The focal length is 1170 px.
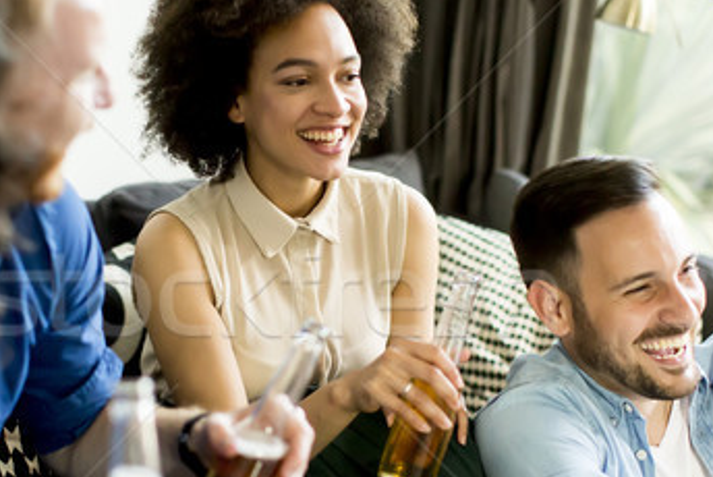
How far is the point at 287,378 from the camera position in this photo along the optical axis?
1023 mm

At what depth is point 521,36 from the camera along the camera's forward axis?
2932mm

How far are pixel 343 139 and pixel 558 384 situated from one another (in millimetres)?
543

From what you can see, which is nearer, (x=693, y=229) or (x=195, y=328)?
(x=195, y=328)

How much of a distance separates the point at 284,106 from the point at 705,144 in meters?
1.56

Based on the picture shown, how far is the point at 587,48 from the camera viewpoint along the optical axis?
2.91 metres

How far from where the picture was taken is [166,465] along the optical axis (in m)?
1.20

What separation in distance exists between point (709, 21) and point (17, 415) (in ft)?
7.16

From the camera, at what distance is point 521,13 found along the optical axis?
9.59 ft

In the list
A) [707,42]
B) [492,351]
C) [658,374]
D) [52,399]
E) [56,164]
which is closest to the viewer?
[56,164]

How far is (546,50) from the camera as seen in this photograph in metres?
2.96

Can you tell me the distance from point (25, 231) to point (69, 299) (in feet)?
0.38

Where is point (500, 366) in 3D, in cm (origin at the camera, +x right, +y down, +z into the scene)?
(24, 21, 194)

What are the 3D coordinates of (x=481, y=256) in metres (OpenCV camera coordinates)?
(0.22, 0.03, 2.09)

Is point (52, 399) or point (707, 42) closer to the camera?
point (52, 399)

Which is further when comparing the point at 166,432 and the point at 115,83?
the point at 115,83

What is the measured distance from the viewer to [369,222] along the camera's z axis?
6.24 feet

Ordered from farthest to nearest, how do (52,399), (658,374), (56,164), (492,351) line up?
(492,351) → (658,374) → (52,399) → (56,164)

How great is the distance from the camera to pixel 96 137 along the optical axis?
87.1 inches

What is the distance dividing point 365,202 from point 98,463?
763 mm

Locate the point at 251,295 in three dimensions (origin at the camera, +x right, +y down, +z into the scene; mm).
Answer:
(-157, 85, 1750)

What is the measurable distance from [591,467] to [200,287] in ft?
2.00

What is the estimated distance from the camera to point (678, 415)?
5.31ft
